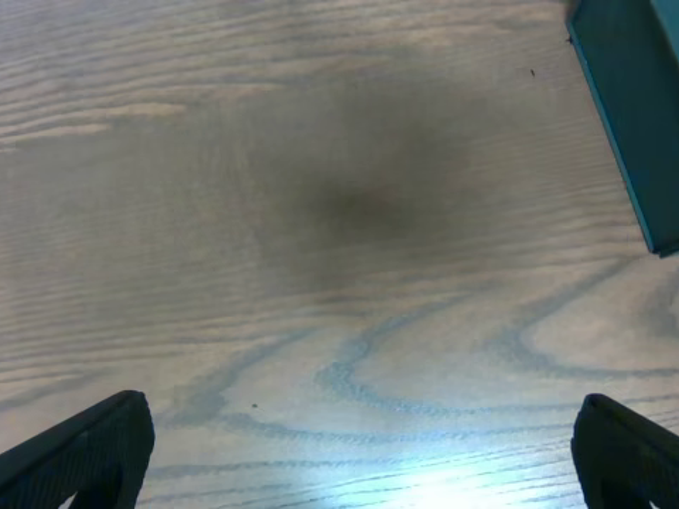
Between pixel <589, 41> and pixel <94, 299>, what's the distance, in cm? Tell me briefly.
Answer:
Around 39.0 centimeters, point to point.
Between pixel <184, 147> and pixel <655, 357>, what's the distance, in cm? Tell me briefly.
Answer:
Around 35.2 centimeters, point to point.
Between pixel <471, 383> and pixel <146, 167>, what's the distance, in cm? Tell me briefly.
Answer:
Around 27.8 centimeters, point to point.
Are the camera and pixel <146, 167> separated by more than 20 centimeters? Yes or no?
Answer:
yes
